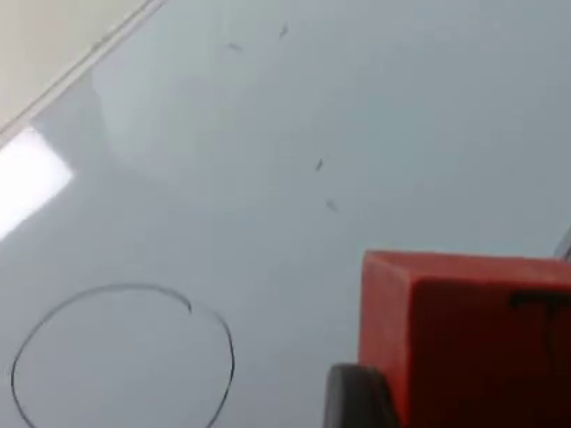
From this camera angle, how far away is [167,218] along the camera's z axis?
1.890ft

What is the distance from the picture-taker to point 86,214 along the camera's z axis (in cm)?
57.8

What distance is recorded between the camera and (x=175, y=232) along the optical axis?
569mm

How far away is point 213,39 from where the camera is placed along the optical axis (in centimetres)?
67.2

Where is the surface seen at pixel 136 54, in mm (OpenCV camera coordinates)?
(-118, -126, 663)

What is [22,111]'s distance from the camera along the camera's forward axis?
0.63m

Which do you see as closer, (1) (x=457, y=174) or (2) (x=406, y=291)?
(2) (x=406, y=291)

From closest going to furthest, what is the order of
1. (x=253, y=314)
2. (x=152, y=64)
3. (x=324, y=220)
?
1. (x=253, y=314)
2. (x=324, y=220)
3. (x=152, y=64)

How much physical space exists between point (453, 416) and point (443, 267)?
0.87 inches

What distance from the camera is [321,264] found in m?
0.56

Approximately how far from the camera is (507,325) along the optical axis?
10.3cm

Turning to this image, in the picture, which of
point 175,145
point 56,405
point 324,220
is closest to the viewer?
point 56,405

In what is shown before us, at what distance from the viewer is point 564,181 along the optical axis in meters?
0.59

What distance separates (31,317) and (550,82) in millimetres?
409

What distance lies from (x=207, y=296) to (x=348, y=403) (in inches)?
17.44

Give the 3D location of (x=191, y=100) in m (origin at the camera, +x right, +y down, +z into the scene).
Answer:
(-0.071, -0.086, 0.636)

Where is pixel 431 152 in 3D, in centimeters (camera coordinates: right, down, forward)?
(10.3, -4.4, 60.8)

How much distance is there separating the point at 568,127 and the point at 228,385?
30.9 cm

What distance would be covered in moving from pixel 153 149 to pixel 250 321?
0.516ft

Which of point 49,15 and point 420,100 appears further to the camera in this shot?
point 49,15

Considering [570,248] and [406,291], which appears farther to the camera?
[570,248]

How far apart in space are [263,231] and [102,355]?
0.13 metres

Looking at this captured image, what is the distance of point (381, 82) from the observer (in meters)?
0.65
